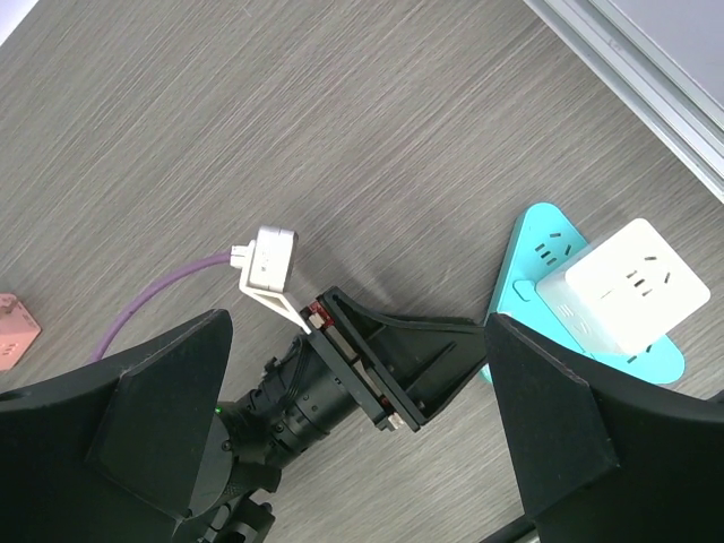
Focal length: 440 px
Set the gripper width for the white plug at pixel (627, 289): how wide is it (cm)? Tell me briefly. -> I'd estimate 7.8 cm.
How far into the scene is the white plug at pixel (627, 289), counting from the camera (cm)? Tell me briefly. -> The camera is 24.7 cm from the white plug at pixel (627, 289).
